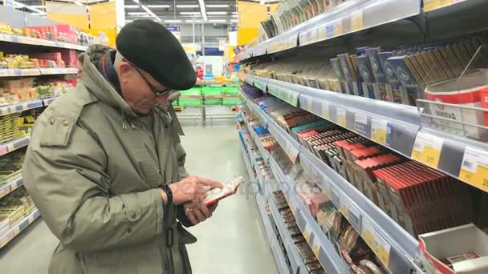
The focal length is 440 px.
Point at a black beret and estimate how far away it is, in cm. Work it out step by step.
Location: (156, 54)
Endpoints: (124, 26), (193, 84)
Span in pixels = sqrt((193 - 124)**2 + (84 - 26)**2) = 90 px
Actual span ~ 23.4 cm
Depth = focal length * actual span / span in pixels = 440 * 23.4 / 90 = 114.4 cm
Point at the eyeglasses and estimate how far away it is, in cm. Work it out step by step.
Location: (148, 82)
Endpoints: (124, 59), (163, 94)
Span in pixels = sqrt((163 - 124)**2 + (94 - 59)**2) = 52 px
Actual span ~ 14.4 cm
Depth = focal length * actual span / span in pixels = 440 * 14.4 / 52 = 121.8 cm
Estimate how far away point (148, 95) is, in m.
1.205
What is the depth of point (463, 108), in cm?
81.0
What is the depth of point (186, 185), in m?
1.240
